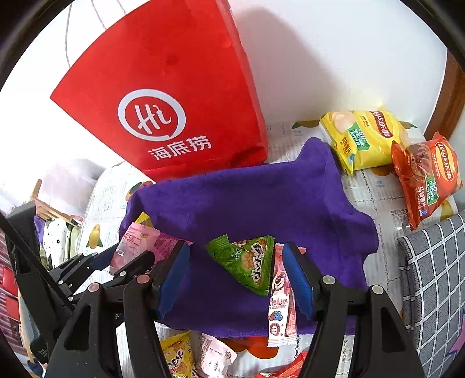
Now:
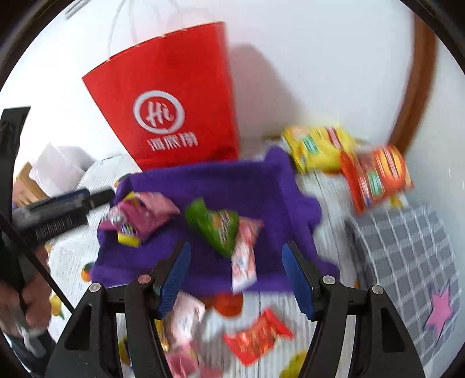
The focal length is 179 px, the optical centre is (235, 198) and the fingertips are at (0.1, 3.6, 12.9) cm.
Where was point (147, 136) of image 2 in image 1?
[146, 145]
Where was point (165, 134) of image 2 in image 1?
[168, 141]
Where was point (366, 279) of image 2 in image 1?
[411, 308]
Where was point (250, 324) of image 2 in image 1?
[286, 364]
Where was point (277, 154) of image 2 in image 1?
[316, 149]
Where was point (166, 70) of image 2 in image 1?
[147, 61]
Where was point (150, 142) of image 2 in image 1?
[152, 151]
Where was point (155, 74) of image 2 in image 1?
[134, 69]
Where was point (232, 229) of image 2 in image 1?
[267, 263]
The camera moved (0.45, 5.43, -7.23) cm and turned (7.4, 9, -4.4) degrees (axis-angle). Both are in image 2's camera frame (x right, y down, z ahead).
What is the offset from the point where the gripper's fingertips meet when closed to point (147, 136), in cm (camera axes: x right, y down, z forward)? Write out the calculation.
In image 1: (146, 145)
Lens distortion: too large to triangulate
Depth by eye ≈ 27.8 cm
Right of the camera ≈ -15.6 cm
Down from the camera ≈ -11.0 cm
Offset = (right, down, depth) − fingertips = (-15.6, -11.0, 27.8) − (0.1, 3.6, 12.9) = (-15.7, -14.6, 14.9) cm
Would the fingertips close on that exact spot? no
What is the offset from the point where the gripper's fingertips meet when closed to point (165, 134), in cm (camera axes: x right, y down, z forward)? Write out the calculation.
In image 1: (168, 141)
Lens distortion: too large to triangulate
Depth by eye ≈ 27.8 cm
Right of the camera ≈ -12.0 cm
Down from the camera ≈ -10.9 cm
Offset = (right, down, depth) − fingertips = (-12.0, -10.9, 27.8) − (0.1, 3.6, 12.9) = (-12.1, -14.5, 14.9) cm
Would the fingertips close on that exact spot? no
